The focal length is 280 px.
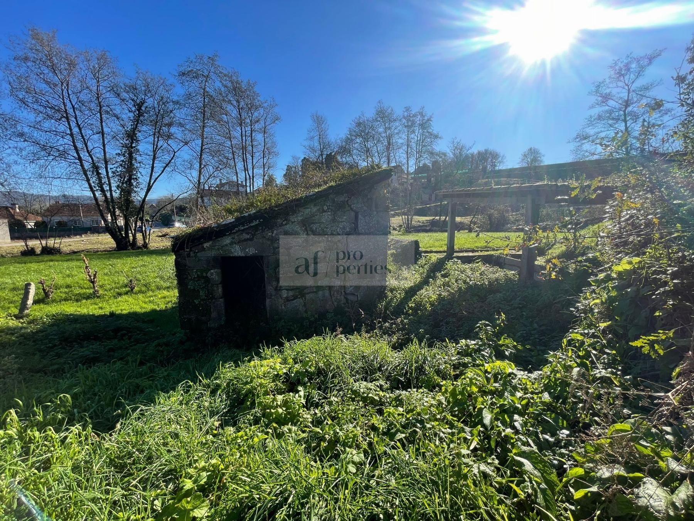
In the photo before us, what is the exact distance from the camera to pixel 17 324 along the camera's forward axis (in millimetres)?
4918

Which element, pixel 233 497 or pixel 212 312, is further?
pixel 212 312

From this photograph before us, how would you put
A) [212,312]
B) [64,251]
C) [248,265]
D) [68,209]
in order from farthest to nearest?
[68,209]
[64,251]
[248,265]
[212,312]

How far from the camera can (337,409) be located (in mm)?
2391

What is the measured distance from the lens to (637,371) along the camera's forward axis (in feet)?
7.56

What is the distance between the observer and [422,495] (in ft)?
4.91

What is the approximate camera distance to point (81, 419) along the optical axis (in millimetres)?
2457

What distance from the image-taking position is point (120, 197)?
756 inches

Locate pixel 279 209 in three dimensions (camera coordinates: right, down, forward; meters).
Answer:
(-1.14, -0.85, 4.74)

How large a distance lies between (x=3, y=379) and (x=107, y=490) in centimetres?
277

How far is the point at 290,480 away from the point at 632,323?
3.22m

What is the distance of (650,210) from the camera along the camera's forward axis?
10.1 ft

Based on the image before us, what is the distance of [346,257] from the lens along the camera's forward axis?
17.9 feet

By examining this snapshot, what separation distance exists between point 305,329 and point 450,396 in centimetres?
298

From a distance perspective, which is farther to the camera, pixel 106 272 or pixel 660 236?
pixel 106 272

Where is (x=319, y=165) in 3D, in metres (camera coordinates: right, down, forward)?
(-0.85, -2.97, 8.84)

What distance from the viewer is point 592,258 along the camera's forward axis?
4.35 metres

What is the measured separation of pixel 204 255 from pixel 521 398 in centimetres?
436

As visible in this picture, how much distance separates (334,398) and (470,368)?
1.33 metres

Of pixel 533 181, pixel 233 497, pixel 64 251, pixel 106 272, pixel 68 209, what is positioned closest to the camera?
pixel 233 497

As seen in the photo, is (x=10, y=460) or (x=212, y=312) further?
(x=212, y=312)

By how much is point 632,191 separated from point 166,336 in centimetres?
687

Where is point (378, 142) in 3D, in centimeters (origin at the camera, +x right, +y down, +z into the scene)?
(262, -966, 2317)
